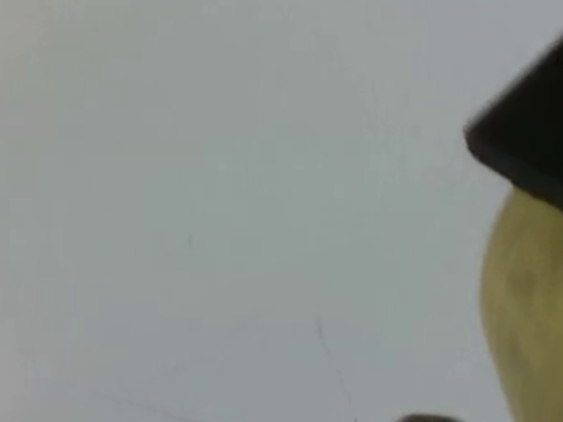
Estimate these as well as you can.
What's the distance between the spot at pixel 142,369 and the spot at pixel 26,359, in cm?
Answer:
3 centimetres
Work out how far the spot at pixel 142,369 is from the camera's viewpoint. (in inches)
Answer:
10 inches
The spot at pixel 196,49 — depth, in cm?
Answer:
25 centimetres
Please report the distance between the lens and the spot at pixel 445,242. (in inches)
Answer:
11 inches
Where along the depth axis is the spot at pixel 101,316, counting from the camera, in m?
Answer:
0.26 metres
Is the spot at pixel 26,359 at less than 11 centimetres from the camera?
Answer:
No
